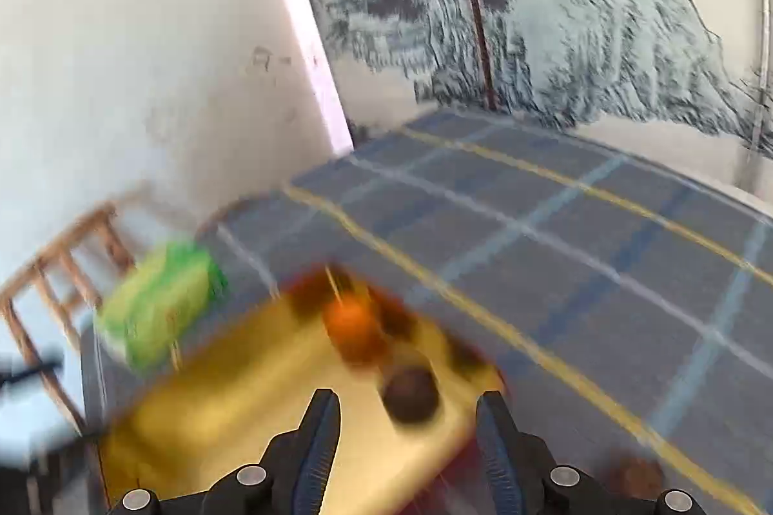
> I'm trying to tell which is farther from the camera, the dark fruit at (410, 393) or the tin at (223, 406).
The tin is the farther one.
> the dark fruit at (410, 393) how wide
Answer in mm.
Probably around 35 millimetres.
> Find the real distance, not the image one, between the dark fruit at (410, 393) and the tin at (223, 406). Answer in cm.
They're about 15.3 centimetres apart.
